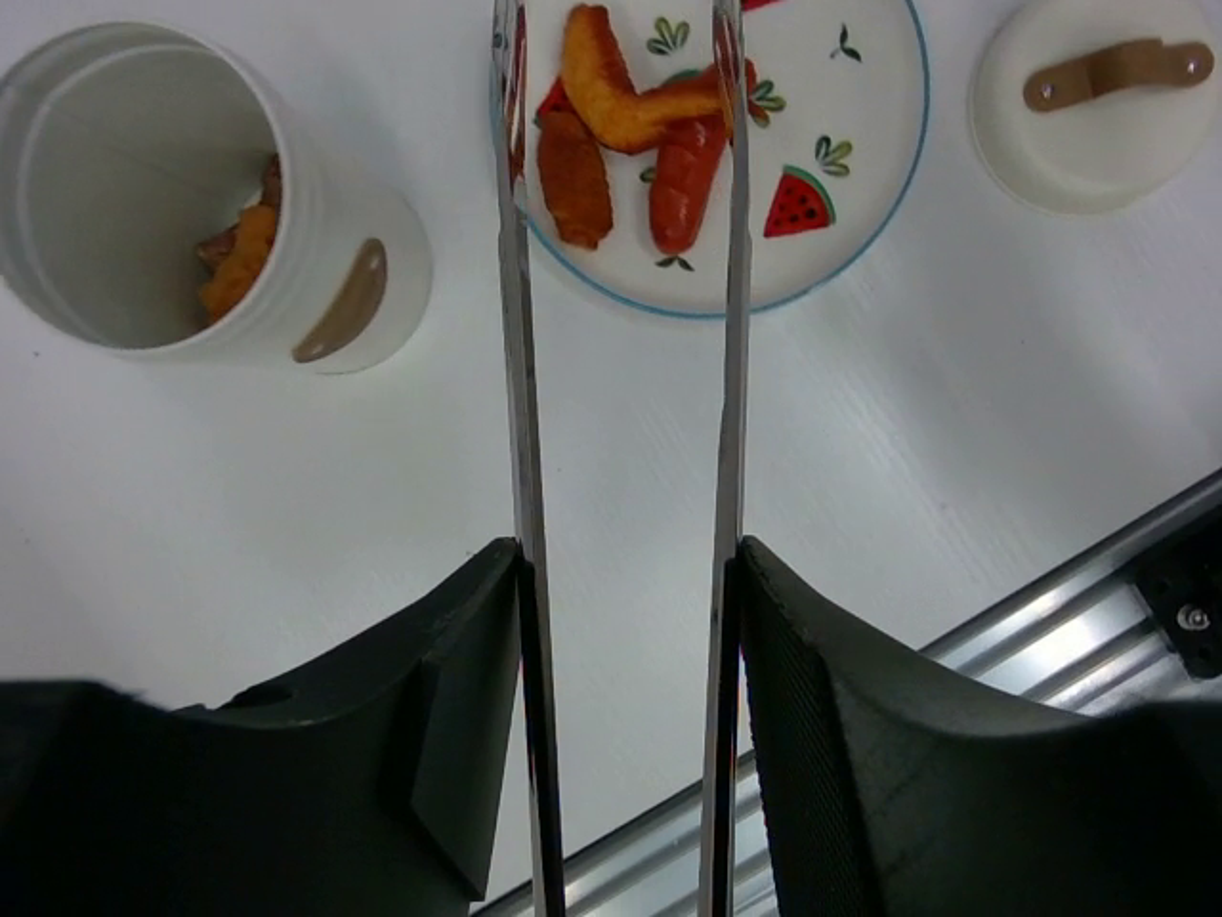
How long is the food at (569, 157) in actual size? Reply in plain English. The estimate for the length of the food at (569, 157) is 2.6 inches.
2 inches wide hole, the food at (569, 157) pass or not Yes.
